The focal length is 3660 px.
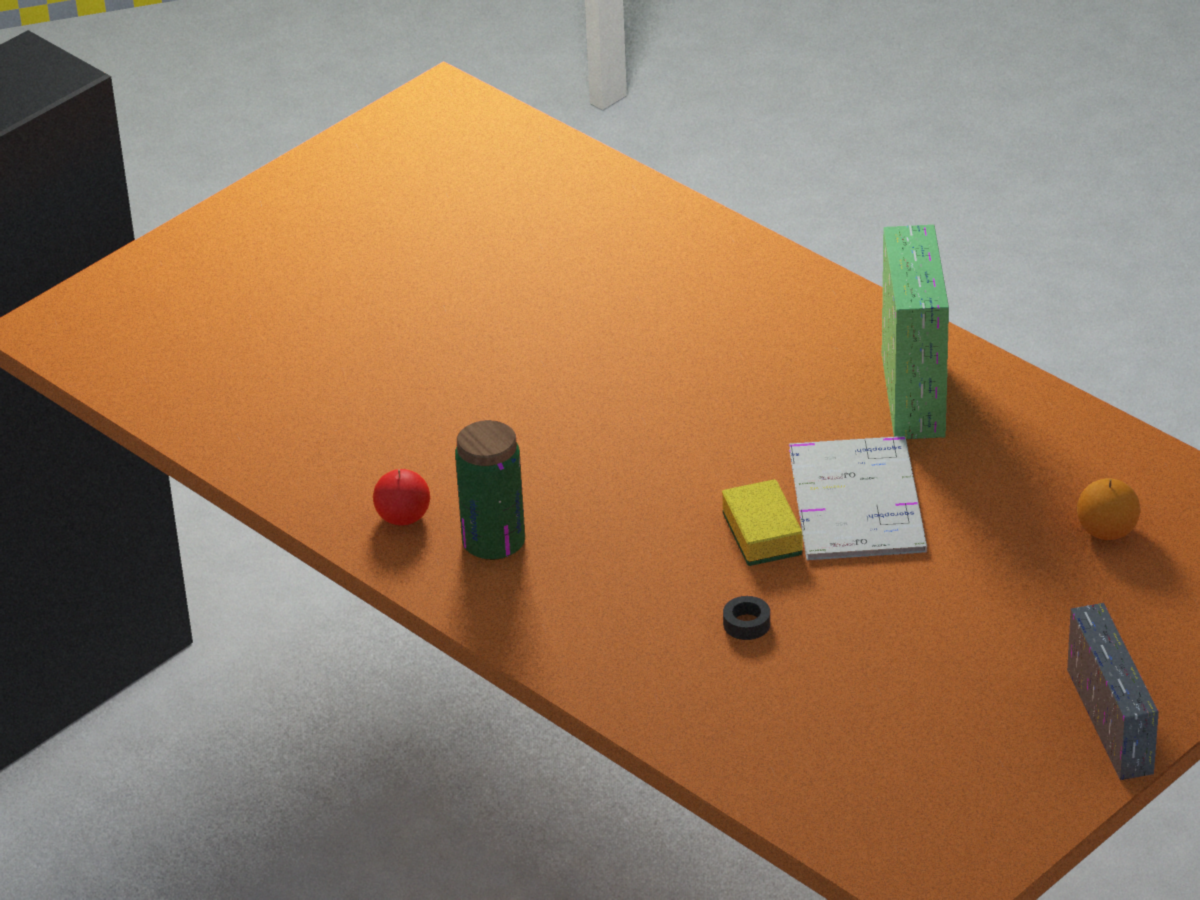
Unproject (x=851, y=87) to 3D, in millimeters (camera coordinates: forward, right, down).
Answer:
(6446, 443, -638)

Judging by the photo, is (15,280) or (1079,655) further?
(15,280)

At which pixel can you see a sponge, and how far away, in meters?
[762,522], 4.143 meters

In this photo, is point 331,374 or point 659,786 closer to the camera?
point 659,786

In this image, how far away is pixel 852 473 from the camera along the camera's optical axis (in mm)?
4245

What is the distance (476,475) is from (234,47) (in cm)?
270.3

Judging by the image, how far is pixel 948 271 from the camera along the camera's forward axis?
6.012 meters

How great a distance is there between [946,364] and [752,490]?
0.273m

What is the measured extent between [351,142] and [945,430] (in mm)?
985

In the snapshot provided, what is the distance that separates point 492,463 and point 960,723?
1.955 feet

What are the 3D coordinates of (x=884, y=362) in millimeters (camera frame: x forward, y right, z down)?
(4393, 341, -105)

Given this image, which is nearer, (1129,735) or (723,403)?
(1129,735)

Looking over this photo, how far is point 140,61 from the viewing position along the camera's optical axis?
6.598 m

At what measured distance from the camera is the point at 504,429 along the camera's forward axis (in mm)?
4101

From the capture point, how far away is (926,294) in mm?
4204

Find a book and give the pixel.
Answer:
(857,498)

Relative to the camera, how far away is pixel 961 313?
592.2 centimetres

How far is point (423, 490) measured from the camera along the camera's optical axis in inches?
165.00

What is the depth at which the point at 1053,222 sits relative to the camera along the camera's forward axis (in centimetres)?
610.7
